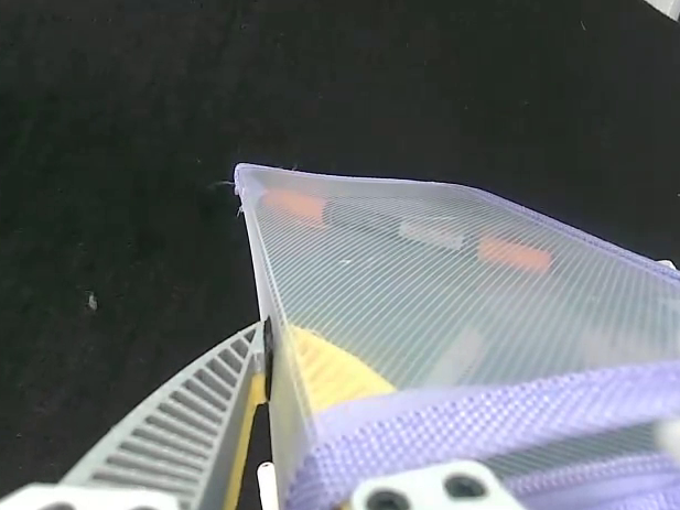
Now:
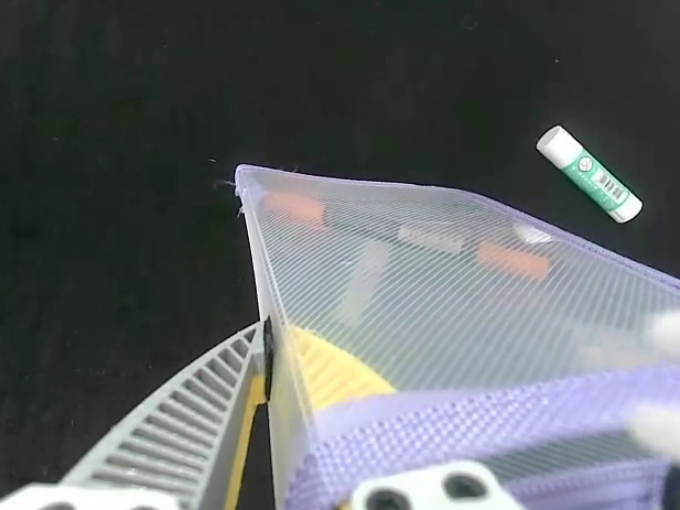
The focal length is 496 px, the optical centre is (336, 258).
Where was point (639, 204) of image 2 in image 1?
out of view
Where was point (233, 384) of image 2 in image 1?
on the gripper
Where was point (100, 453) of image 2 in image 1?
on the gripper
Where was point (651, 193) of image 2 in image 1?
out of view
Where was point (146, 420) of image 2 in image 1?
on the gripper
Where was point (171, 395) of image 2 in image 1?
on the gripper
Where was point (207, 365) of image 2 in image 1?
on the gripper
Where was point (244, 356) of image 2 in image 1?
on the gripper
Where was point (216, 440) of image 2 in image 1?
on the gripper
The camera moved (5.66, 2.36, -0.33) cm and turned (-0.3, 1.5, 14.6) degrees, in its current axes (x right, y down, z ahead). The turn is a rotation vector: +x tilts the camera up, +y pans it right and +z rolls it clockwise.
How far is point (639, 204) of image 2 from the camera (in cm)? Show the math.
In image 1: out of view, so can't triangulate
Depth ≈ 35.4 cm
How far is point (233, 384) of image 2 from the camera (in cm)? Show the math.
In image 1: it moves with the camera, so can't triangulate
Depth ≈ 11.3 cm
